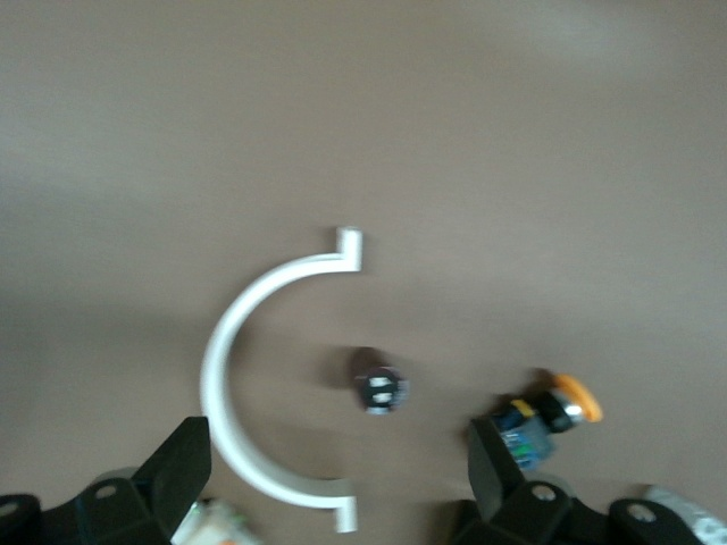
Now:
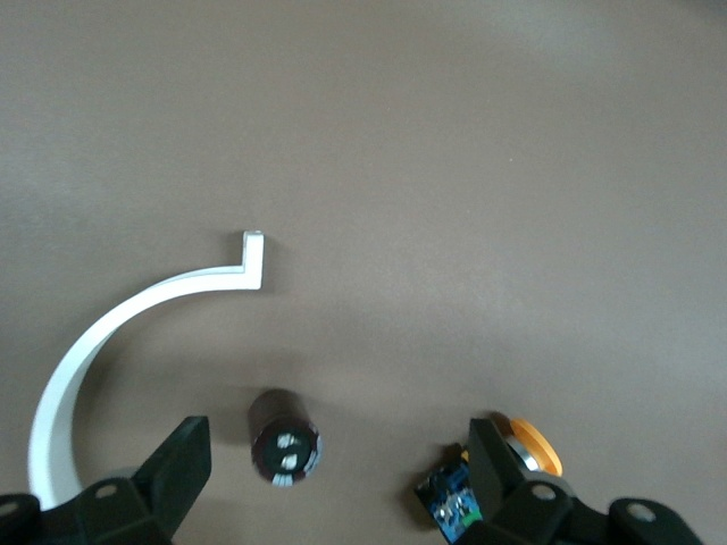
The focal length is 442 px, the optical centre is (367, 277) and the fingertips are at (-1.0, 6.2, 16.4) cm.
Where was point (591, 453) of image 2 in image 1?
[631, 405]
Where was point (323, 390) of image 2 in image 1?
[403, 348]
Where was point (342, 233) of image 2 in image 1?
[415, 224]
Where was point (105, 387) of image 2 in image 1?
[248, 344]
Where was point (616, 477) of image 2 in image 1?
[654, 427]
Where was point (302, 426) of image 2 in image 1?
[388, 373]
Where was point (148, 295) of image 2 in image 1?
[274, 278]
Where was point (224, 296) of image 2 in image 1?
[329, 277]
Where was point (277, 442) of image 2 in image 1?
[370, 383]
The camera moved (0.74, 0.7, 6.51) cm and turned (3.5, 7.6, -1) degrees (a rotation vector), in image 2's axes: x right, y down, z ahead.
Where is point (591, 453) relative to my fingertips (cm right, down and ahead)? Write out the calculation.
In image 1: (631, 405)
Lens distortion: small
Without the rotation = (631, 405) rotated by (-3.5, -7.6, 1) degrees = (559, 429)
Shift in x = 559 − 591 = -32 px
Pixels from centre = 559 − 367 = 192 px
Depth = (focal length × move right − pixels from centre × move ahead) / shift = (442 × 0.74 − 192 × 6.51) / (-32) = (327.08 − 1249.92) / (-32) = -922.84 / (-32) = 28.8 cm
Right of the camera ≈ 14.8 cm
Down from the camera ≈ 11.6 cm
Offset = (right, down, depth) − fingertips = (14.8, 11.6, 28.8) − (-1.0, 6.2, 16.4) = (15.8, 5.4, 12.4) cm
Between the fingers? no
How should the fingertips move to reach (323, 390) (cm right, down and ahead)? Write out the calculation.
In image 1: (403, 348)
Lens distortion: small
Without the rotation = (403, 348) rotated by (-3.5, -7.6, 1) degrees = (343, 376)
Shift in x = 343 − 323 = 20 px
Pixels from centre = 343 − 367 = -24 px
Depth = (focal length × move right − pixels from centre × move ahead) / shift = (442 × 0.74 − (-24) × 6.51) / 20 = (327.08 − (-156.24)) / 20 = 483.32 / 20 = 24.2 cm
Right of the camera = (x − centre x) × depth / focal length = (323 − 367) × 24.2 / 442 = -2.4 cm
Down from the camera = (y − centre y) × depth / focal length = (390 − 277) × 24.2 / 442 = 6.2 cm
Offset = (right, down, depth) − fingertips = (-2.4, 6.2, 24.2) − (-1.0, 6.2, 16.4) = (-1.4, 0.0, 7.8) cm
Between the fingers? no
